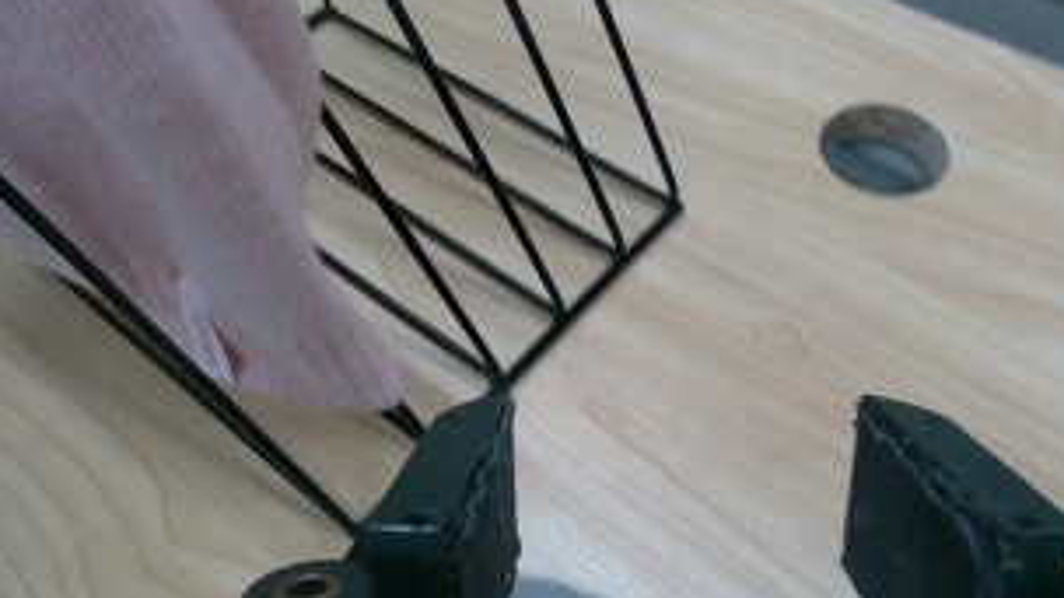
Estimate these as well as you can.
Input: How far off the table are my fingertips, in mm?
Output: ~110 mm
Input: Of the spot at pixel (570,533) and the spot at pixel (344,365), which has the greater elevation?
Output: the spot at pixel (344,365)
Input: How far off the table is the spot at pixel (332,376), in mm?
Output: ~41 mm
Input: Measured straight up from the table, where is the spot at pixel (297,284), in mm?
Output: ~69 mm
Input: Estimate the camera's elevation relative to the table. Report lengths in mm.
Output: ~212 mm
